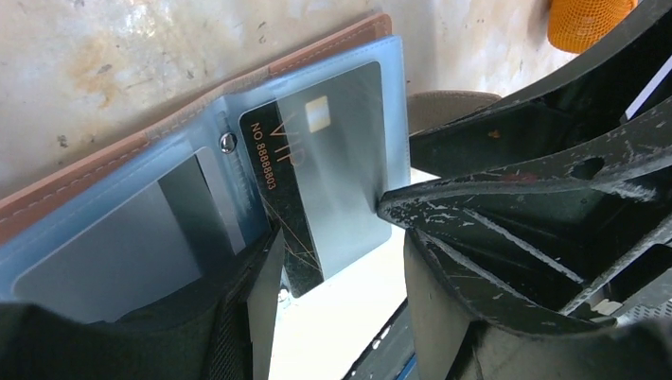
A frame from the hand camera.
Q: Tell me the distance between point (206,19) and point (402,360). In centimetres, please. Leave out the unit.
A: 26
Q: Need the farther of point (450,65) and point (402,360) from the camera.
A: point (402,360)
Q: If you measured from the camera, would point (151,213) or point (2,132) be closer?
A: point (2,132)
